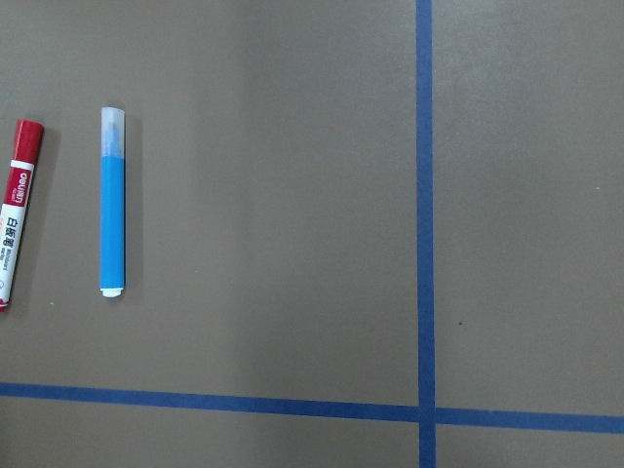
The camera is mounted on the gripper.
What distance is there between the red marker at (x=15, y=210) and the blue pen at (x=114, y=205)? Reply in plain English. Close to 0.081 m.
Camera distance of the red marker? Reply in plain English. About 0.332 m from the camera.
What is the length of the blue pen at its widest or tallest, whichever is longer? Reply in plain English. About 0.135 m, I think.
